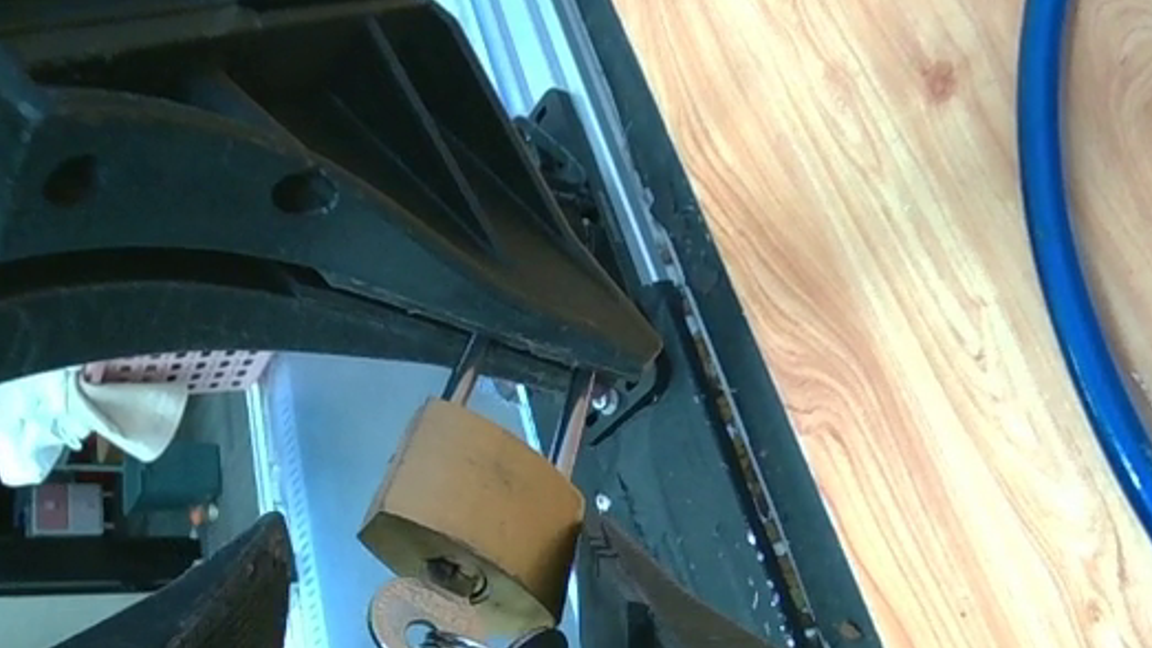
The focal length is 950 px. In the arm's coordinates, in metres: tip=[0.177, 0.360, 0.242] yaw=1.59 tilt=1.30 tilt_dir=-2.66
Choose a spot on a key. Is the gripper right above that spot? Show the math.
Key: pixel (432, 629)
Where the gripper would land: (1144, 556)
Error right in the picture ≈ 0.005 m (as if seen from straight overhead; perspective puts the point's pixel left of the landing spot)
Error up in the picture ≈ -0.014 m
Picture right, in the arm's axes = (cos(yaw), sin(yaw)) = (cos(1.59), sin(1.59)) = (-0.019, 1.000)
Picture up, in the arm's axes = (-sin(yaw), cos(yaw)) = (-1.000, -0.019)
Move = error right · picture right + error up · picture up = 0.005 · (-0.019, 1.000) + (-0.014) · (-1.000, -0.019) = (0.014, 0.005) m
Target = tip + move = (0.177, 0.360) + (0.014, 0.005) = (0.191, 0.365) m
Distance to move = √(0.014² + 0.005²) = 0.015 m
Lined up (within 0.02 m)? 0.015 < 0.02, so yes
